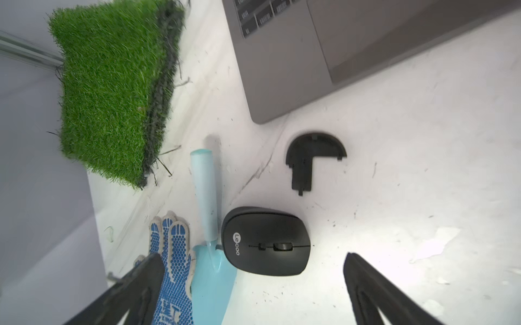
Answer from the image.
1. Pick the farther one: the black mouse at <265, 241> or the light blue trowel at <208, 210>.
The light blue trowel is farther.
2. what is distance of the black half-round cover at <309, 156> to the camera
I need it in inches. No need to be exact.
7 inches.
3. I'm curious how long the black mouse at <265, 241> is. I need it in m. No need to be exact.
Around 0.09 meters long.
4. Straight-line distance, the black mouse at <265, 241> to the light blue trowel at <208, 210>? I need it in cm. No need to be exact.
It comes to 8 centimeters.
